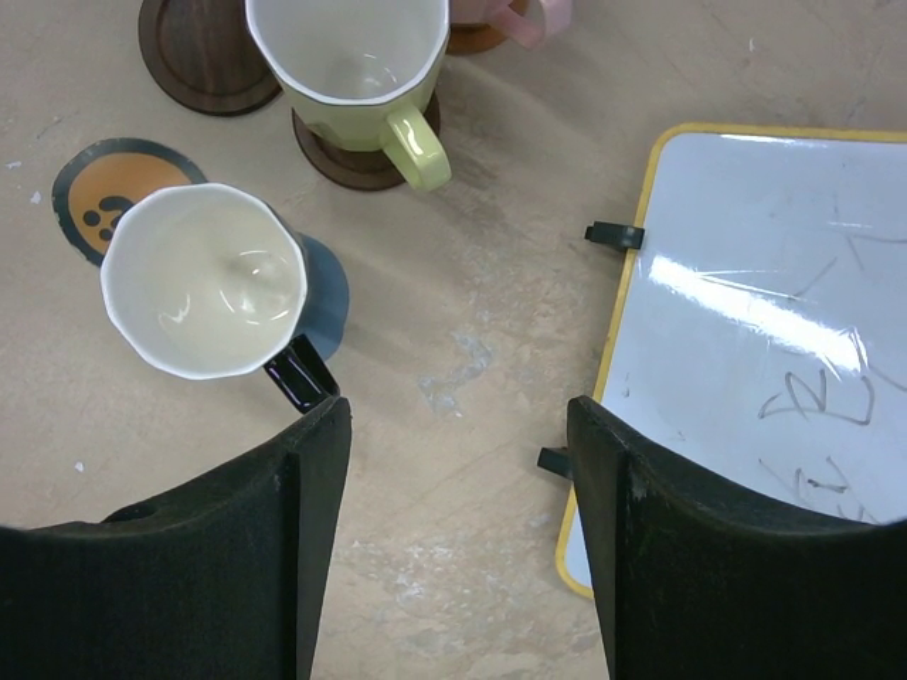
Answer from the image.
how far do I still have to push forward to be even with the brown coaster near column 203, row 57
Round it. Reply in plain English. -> Looks like 26 centimetres.
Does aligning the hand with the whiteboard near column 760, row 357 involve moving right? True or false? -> true
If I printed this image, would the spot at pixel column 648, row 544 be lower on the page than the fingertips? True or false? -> True.
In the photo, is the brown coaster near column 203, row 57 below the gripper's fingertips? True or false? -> False.
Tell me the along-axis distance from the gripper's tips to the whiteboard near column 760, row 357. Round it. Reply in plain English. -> Roughly 11 centimetres ahead of the tips.
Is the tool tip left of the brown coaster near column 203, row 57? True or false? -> false
